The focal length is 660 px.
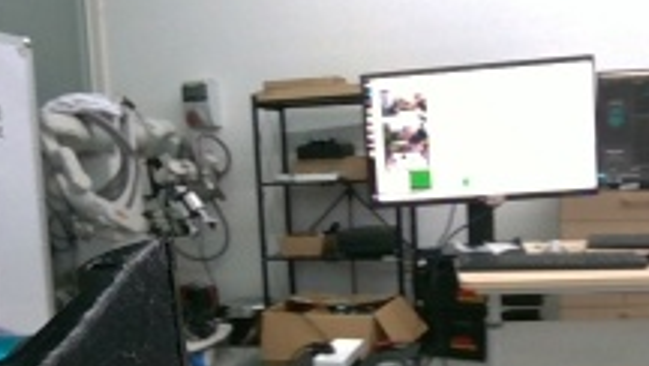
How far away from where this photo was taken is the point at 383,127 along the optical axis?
5.935 feet

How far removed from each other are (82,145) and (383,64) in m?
1.483

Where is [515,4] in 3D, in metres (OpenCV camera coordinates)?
(0.919, -0.852, 3.146)

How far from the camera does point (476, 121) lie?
176.3cm

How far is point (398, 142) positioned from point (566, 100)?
0.463 m

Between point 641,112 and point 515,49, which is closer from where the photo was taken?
point 641,112

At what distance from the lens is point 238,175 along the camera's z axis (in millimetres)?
3668

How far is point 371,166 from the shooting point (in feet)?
5.996

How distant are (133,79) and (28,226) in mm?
1636

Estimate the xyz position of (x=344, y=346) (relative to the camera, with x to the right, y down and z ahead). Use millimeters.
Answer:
(59, 475, 1860)

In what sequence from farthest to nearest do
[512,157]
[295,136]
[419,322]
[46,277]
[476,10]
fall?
[295,136], [476,10], [419,322], [46,277], [512,157]

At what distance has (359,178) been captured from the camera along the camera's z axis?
323.3 cm

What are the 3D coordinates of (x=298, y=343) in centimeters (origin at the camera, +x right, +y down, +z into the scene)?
(-10.4, 68.0, 272.4)

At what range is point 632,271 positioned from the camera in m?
1.428

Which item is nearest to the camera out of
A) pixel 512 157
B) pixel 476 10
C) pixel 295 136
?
pixel 512 157

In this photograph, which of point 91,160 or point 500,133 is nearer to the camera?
point 500,133

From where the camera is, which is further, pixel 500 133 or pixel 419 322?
pixel 419 322

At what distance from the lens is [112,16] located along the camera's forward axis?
3884 millimetres

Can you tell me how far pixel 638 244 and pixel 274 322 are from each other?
5.114 feet

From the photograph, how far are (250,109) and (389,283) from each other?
113.2 cm

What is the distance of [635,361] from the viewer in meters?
1.815

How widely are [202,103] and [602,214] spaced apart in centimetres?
221.1

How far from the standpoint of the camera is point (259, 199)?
10.805 feet
